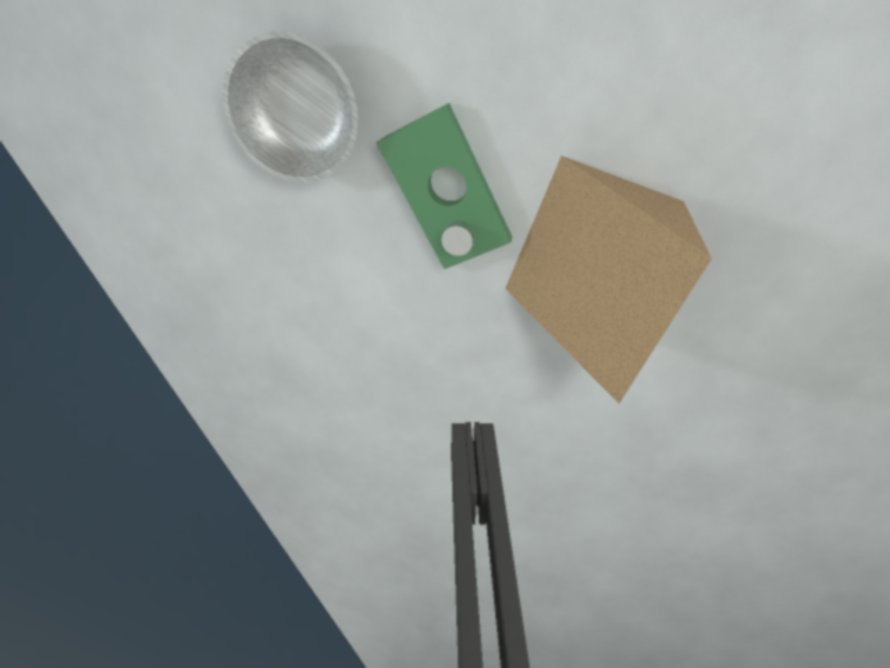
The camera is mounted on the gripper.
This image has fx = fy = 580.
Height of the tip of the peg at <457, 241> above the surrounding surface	1.0 centimetres
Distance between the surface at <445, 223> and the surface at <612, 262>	10.0 centimetres
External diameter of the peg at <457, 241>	1.8 centimetres
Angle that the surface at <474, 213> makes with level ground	0 deg
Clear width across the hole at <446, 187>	2.3 centimetres
